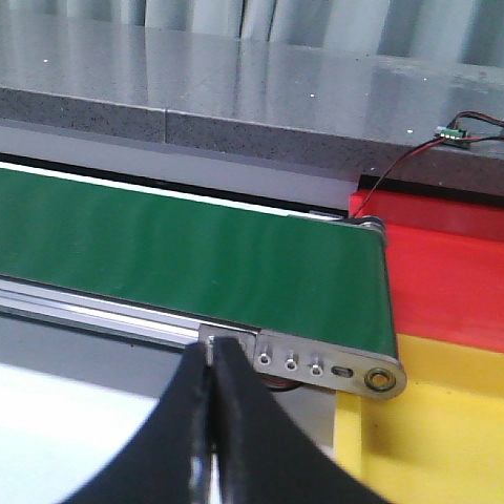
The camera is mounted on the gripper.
<question>Which way is the yellow tray located at (461, 438), left or right of the gripper jaws? Return JSON.</question>
<answer>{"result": "right"}</answer>
<question>To have my jaws aim straight at the yellow tray located at (461, 438), which way in my camera view: up or down? Return JSON.</question>
<answer>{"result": "down"}</answer>
<question>Going 30 centimeters along the direction the fingers point: short of the yellow tray located at (461, 438) still? Return JSON.</question>
<answer>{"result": false}</answer>
